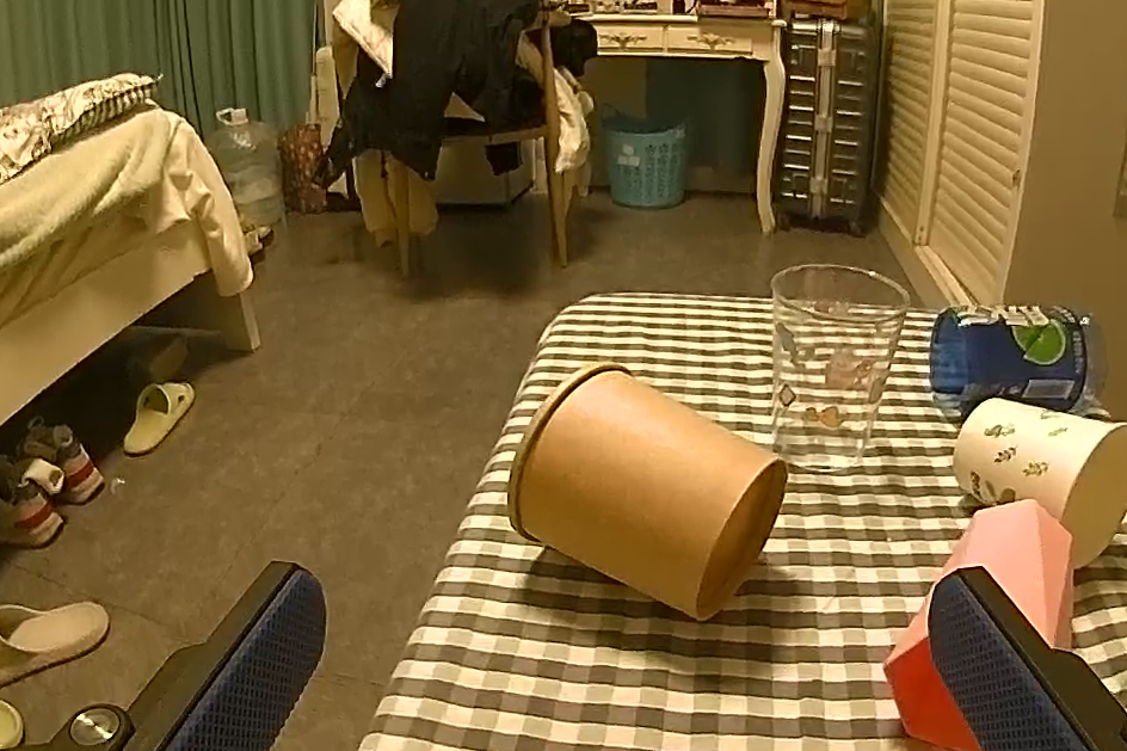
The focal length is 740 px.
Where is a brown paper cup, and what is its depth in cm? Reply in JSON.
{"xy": [648, 487], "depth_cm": 26.2}
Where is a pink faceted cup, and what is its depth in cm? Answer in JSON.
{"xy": [1020, 552], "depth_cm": 23.6}
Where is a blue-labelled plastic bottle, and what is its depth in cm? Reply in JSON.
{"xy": [1010, 357], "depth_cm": 39.0}
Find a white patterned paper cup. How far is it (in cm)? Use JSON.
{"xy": [1047, 468], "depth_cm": 28.1}
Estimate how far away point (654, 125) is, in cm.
246.9
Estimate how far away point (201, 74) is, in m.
2.840
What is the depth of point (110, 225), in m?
1.054
